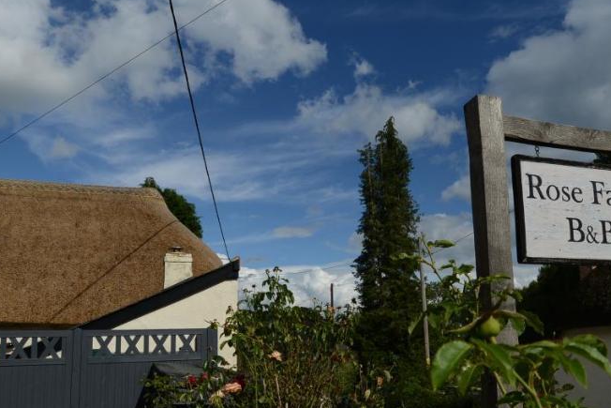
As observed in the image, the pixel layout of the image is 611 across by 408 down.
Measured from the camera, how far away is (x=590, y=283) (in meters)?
9.20

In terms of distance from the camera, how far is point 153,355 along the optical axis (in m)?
9.44

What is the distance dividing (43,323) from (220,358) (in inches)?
418

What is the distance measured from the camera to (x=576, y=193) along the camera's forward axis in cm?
284

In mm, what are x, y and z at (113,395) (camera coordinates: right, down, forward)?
(-2822, 2848, 9145)

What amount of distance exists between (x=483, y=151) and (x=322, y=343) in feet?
5.99

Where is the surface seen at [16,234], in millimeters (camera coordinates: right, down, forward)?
(-6846, 763, 14962)

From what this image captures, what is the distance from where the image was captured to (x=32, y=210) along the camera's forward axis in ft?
52.4

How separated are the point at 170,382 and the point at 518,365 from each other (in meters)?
3.70

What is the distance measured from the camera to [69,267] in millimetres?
14320

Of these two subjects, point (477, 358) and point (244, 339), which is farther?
point (244, 339)

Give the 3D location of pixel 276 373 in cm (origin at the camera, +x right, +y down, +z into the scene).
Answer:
(-16, 102, 365)

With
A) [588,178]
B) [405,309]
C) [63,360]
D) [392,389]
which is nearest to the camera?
[588,178]

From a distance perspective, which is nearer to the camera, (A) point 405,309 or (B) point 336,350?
(B) point 336,350

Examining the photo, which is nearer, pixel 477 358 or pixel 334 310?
pixel 477 358

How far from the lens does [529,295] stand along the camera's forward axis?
14.4 meters

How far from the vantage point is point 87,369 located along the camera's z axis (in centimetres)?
909

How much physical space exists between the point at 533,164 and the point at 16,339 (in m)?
8.62

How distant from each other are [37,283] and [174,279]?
3.23m

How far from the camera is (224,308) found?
11682 mm

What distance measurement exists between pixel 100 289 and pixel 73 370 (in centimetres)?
506

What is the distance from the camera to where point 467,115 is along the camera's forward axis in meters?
2.90

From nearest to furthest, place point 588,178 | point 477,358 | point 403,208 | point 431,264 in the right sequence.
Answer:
point 477,358, point 431,264, point 588,178, point 403,208
